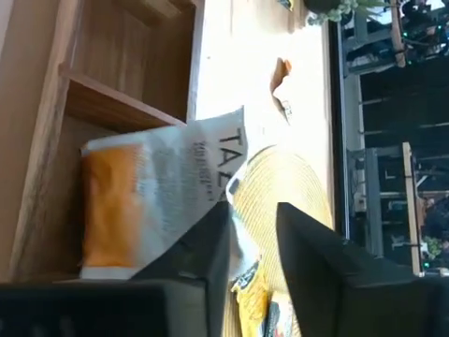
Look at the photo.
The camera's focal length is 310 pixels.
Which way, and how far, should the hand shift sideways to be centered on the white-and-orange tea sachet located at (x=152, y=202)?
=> left 1.7 inches
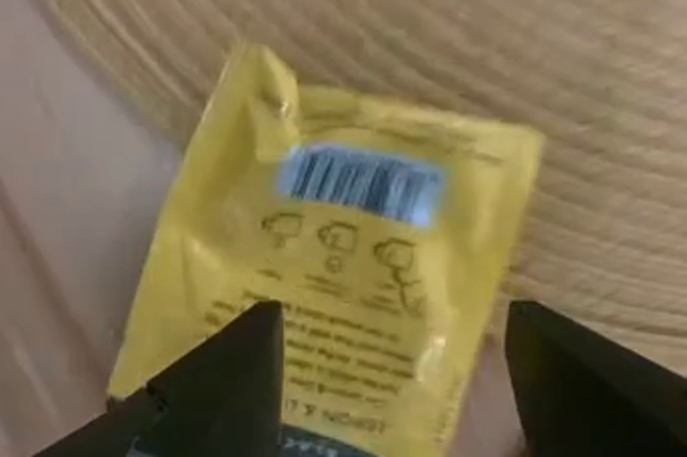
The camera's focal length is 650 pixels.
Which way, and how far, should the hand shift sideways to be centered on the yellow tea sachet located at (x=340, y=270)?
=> left 0.5 inches
